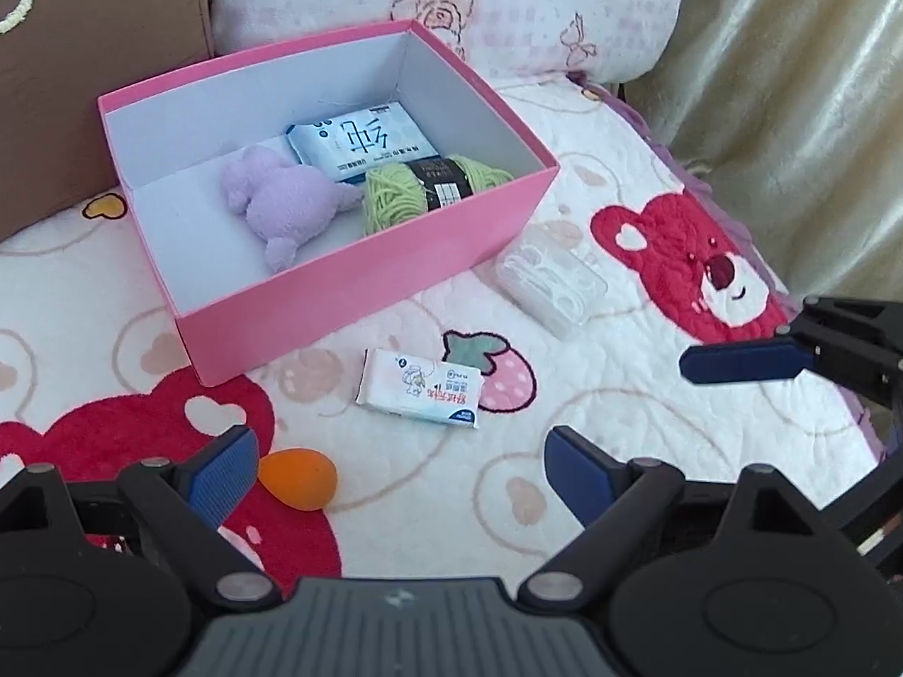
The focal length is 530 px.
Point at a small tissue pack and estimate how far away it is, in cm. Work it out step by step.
Location: (419, 385)
Opposite edges: (361, 376), (479, 400)
Size in pixels = sqrt((479 - 361)**2 + (400 - 376)**2) = 120 px
Physical size ~ 8.6 cm
Depth = focal length * physical size / size in pixels = 530 * 8.6 / 120 = 38.0 cm
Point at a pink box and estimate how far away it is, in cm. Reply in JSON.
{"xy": [362, 276], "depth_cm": 34.0}
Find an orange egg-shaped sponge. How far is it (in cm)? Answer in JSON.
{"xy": [297, 478], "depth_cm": 31.9}
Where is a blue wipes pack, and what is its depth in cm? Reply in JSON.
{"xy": [356, 145], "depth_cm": 46.1}
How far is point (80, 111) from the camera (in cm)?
33.4
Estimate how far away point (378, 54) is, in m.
0.449
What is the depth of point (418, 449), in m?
0.365
